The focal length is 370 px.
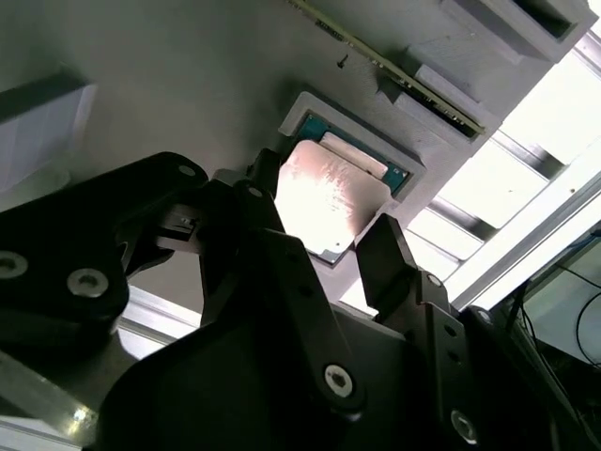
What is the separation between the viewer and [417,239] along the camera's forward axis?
0.606ft

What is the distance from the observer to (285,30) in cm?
12.9

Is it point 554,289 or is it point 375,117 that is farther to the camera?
point 554,289

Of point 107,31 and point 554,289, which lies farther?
point 554,289

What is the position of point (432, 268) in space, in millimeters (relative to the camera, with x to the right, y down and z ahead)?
(70, 24, 194)

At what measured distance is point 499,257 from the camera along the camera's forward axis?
0.621 feet

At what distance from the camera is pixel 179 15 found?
0.419ft

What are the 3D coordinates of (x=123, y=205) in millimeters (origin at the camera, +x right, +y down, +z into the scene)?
(-41, -4, 86)

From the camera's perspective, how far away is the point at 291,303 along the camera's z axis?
75 mm

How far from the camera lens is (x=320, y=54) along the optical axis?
13.3 cm

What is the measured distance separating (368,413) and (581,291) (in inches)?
53.43

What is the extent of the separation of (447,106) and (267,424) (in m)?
0.104

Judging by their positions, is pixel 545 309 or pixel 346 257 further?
pixel 545 309

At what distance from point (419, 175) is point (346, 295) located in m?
0.087

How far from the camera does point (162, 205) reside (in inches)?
3.81

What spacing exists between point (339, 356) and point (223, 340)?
0.022 meters

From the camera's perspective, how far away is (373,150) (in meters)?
0.142
